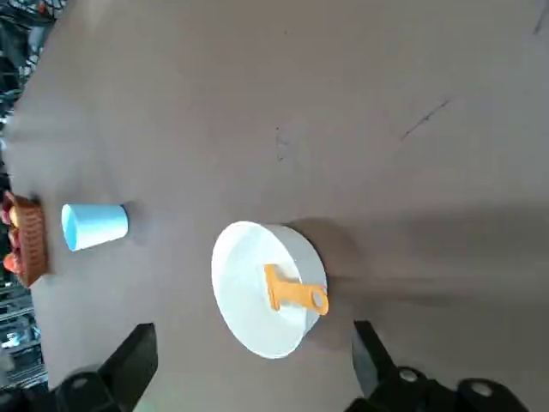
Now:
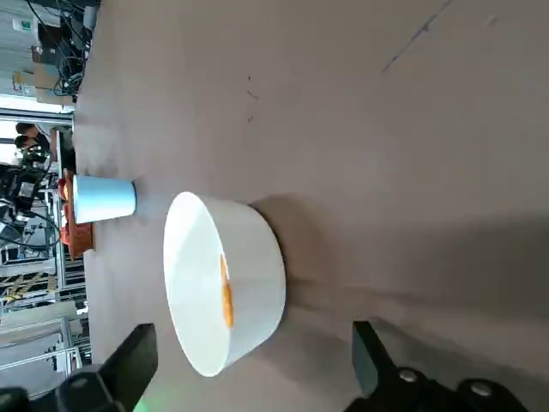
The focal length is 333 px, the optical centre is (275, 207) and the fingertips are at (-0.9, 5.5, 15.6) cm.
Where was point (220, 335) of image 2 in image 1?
[277, 320]
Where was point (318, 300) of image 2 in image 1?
[355, 289]
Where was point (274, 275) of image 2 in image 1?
[321, 274]
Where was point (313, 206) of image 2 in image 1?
[345, 224]
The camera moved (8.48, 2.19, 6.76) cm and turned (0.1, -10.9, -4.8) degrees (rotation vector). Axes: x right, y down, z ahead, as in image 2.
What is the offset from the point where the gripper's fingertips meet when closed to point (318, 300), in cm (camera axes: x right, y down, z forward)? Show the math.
In image 1: (355, 289)
Lens distortion: small
Corrected for the turn = (355, 289) rotated by (-0.1, 10.9, 4.8) degrees = (418, 305)
Disparity in x = 418 - 318 = 100 px
Pixels from centre = 418 - 275 = 143 px
Depth = (focal length * move right - pixels from centre * move ahead) / disparity = (333 * 8.48 - 143 * 6.76) / 100 = (2823.84 - 966.68) / 100 = 1857.16 / 100 = 18.6 cm
Right of the camera = (x - centre x) * depth / focal length = (318 - 275) * 18.6 / 333 = 2.4 cm
Down from the camera = (y - centre y) * depth / focal length = (300 - 207) * 18.6 / 333 = 5.2 cm
From the fingertips = (right, down, depth) - fingertips = (2.4, 5.2, 18.6) - (-0.9, 5.5, 15.6) = (3.3, -0.3, 3.0) cm
Would the fingertips close on that exact spot? no
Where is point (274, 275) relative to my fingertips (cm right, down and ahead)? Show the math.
In image 1: (321, 274)
Lens distortion: small
Corrected for the turn = (321, 274) rotated by (-0.1, 10.9, 4.8) degrees = (382, 284)
Disparity in x = 382 - 274 = 108 px
Pixels from centre = 382 - 275 = 107 px
Depth = (focal length * move right - pixels from centre * move ahead) / disparity = (333 * 8.48 - 107 * 6.76) / 108 = (2823.84 - 723.32) / 108 = 2100.52 / 108 = 19.4 cm
Right of the camera = (x - centre x) * depth / focal length = (274 - 275) * 19.4 / 333 = -0.1 cm
Down from the camera = (y - centre y) * depth / focal length = (275 - 207) * 19.4 / 333 = 4.0 cm
From the fingertips = (right, down, depth) - fingertips = (-0.1, 4.0, 19.4) - (-0.9, 5.5, 15.6) = (0.8, -1.5, 3.8) cm
Would the fingertips close on that exact spot? no
